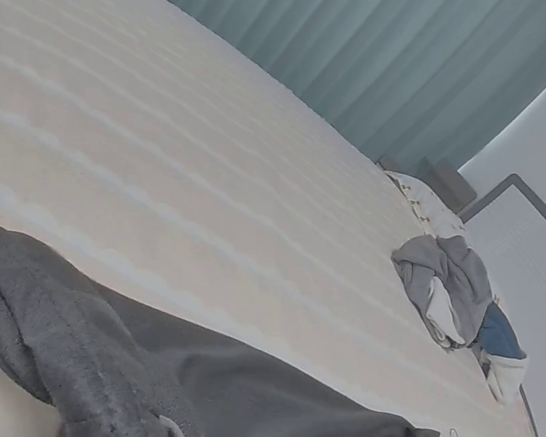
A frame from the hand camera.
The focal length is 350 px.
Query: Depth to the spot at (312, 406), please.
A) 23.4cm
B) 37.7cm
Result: A
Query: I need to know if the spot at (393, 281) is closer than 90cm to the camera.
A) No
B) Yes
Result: B
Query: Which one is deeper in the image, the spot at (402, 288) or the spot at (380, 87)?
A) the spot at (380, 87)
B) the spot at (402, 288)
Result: A
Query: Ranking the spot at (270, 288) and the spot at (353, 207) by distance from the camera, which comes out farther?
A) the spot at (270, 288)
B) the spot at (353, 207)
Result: B
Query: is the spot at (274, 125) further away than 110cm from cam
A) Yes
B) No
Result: B
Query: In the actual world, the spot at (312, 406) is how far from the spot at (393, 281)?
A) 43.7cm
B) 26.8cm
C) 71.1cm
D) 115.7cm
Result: A
